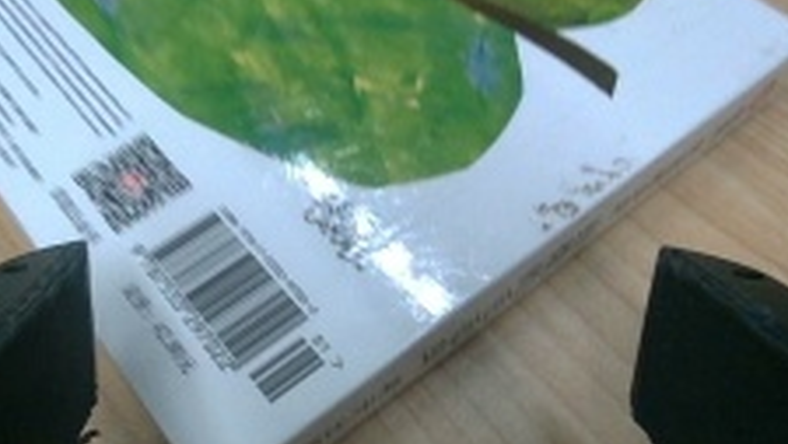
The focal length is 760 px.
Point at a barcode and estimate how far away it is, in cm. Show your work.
Location: (225, 284)
Endpoints: (196, 310), (260, 262)
Size in the image = √((260 − 196)² + (310 − 262)²) = 80 px
True size ≈ 1.2 cm
Depth = focal length × true size / size in the image = 760 × 1.2 / 80 = 11.4 cm
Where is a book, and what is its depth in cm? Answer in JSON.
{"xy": [320, 68], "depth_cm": 13.2}
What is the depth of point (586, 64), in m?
0.130
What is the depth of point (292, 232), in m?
0.116
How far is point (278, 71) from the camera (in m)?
0.133
